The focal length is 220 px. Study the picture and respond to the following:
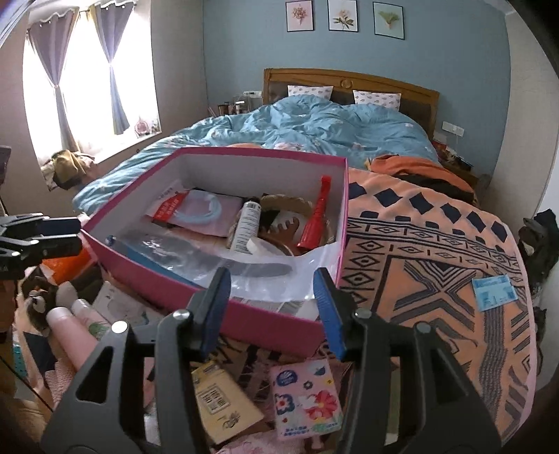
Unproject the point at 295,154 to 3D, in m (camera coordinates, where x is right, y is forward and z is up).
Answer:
(0.036, 0.306, 0.094)

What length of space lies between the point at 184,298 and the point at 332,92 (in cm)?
211.6

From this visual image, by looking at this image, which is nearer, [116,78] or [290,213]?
[290,213]

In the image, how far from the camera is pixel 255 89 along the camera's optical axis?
218.8cm

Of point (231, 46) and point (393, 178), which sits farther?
point (231, 46)

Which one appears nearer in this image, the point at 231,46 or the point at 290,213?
the point at 290,213

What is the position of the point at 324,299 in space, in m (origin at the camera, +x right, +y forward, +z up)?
(0.025, 0.094, -0.038)

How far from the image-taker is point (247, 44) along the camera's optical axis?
6.150 feet

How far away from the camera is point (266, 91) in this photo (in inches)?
80.86

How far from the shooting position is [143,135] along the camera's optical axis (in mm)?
2079

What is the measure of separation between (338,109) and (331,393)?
1.71m

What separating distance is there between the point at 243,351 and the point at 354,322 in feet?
0.50

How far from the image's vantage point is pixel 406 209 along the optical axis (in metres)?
0.36

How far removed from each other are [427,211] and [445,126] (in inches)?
74.39

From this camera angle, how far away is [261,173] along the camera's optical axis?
13.52 inches

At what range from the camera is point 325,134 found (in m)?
1.02

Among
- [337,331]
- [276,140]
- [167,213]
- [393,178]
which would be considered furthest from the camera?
[276,140]

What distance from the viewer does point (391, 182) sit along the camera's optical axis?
44.0cm

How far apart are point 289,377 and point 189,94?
2.93 metres

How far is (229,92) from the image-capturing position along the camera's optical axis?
2357mm

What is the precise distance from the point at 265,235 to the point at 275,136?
81.9 centimetres

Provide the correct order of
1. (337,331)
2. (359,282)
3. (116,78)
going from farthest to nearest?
(116,78), (359,282), (337,331)

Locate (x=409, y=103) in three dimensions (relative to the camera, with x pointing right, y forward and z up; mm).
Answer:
(1229, 1411, 1020)
